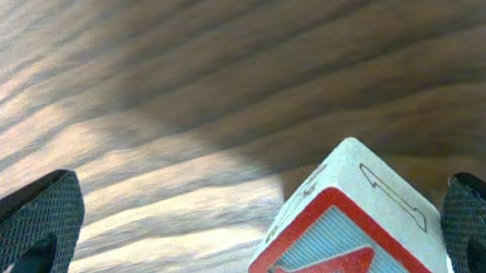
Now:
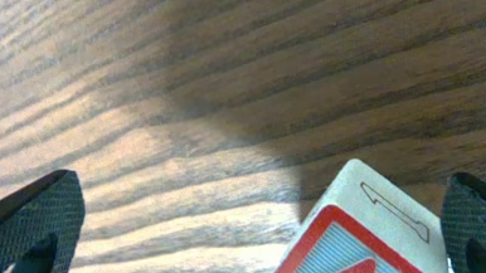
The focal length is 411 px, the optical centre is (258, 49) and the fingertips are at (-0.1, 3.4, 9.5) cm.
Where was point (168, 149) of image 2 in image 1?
[107, 141]
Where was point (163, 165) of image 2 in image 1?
[104, 158]
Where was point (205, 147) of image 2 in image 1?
[144, 136]
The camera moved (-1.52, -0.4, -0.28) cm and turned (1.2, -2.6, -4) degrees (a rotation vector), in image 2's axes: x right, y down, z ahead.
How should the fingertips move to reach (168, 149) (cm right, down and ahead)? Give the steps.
Match in image 1: (107, 141)
Lens distortion: small
With the camera's turn undone = (107, 141) rotated by (-1.2, 2.6, 4) degrees = (121, 139)
Disparity in x = 121 - 168 = -47 px
Pixels from centre = 121 - 258 = -137 px
Depth = (focal length × move right - pixels from centre × move ahead) / disparity = (411 × (-1.52) - (-137) × (-0.28)) / (-47) = (-624.72 - 38.36) / (-47) = -663.08 / (-47) = 14.1 cm
Right of the camera = (x - centre x) × depth / focal length = (168 - 258) × 14.1 / 411 = -3.1 cm
Down from the camera = (y - centre y) × depth / focal length = (149 - 49) × 14.1 / 411 = 3.4 cm
Offset = (right, down, depth) - fingertips = (-3.1, 3.4, 14.1) - (-0.1, 3.4, 9.5) = (-3.0, 0.0, 4.6) cm
Is that point where the fingertips would close? no
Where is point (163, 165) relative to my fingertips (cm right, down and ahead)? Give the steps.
Match in image 1: (104, 158)
Lens distortion: small
With the camera's turn undone = (104, 158) rotated by (-1.2, 2.6, 4) degrees = (117, 155)
Disparity in x = 117 - 163 = -46 px
Pixels from centre = 117 - 258 = -141 px
Depth = (focal length × move right - pixels from centre × move ahead) / disparity = (411 × (-1.52) - (-141) × (-0.28)) / (-46) = (-624.72 - 39.48) / (-46) = -664.2 / (-46) = 14.4 cm
Right of the camera = (x - centre x) × depth / focal length = (163 - 258) × 14.4 / 411 = -3.3 cm
Down from the camera = (y - centre y) × depth / focal length = (165 - 49) × 14.4 / 411 = 4.1 cm
Offset = (right, down, depth) - fingertips = (-3.3, 4.1, 14.4) - (-0.1, 3.4, 9.5) = (-3.2, 0.7, 4.9) cm
Is that point where the fingertips would close? no
